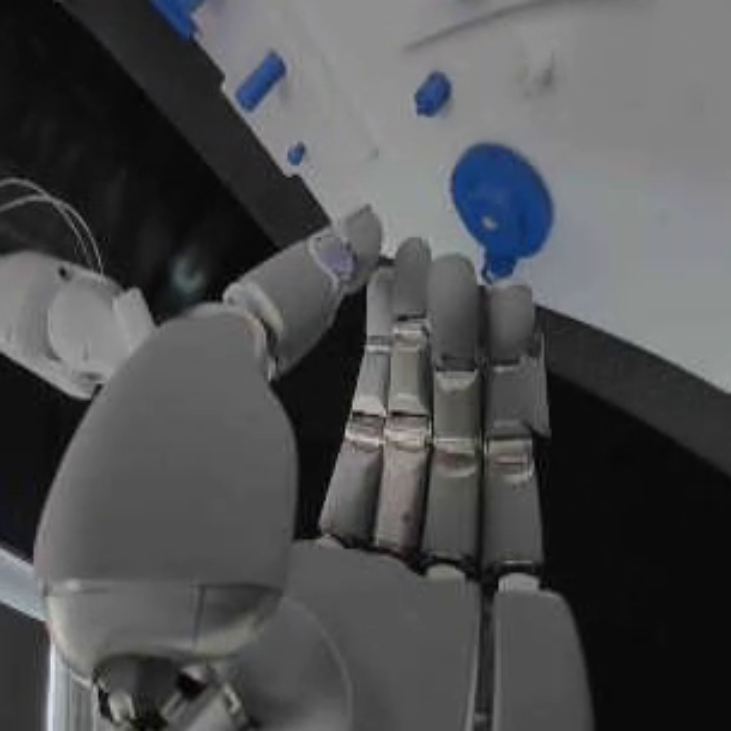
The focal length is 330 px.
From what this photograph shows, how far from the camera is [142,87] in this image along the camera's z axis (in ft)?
1.334

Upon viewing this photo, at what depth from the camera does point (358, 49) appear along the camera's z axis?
14.9 centimetres

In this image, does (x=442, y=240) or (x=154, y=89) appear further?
(x=154, y=89)

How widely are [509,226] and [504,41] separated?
0.244 ft

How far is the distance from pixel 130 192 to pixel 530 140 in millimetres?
765

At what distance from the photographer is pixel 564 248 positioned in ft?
0.543

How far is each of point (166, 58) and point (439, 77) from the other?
377 mm

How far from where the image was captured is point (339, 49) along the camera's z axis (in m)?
0.156

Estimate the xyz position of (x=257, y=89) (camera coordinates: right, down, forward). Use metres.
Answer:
(-0.064, -0.143, 0.172)

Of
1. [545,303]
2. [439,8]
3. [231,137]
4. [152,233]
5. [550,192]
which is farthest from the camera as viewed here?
[152,233]

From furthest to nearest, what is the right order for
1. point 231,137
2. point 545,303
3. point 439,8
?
point 231,137 > point 545,303 > point 439,8

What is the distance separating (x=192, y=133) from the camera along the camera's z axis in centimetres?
45.3

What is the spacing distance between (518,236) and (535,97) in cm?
6.0

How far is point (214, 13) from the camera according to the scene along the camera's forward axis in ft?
0.582

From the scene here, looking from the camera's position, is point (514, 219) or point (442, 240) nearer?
point (514, 219)

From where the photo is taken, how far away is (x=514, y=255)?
7.03 inches

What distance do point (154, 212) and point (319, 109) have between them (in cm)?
60.8

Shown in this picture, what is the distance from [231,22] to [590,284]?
0.942ft

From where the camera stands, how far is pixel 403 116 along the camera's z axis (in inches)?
6.83

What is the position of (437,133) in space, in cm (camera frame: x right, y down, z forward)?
(4.5, -10.6, 16.9)

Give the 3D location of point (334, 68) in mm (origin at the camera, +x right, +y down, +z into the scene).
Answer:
(-14, -148, 170)

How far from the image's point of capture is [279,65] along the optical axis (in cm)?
17.3

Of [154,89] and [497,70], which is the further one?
[154,89]
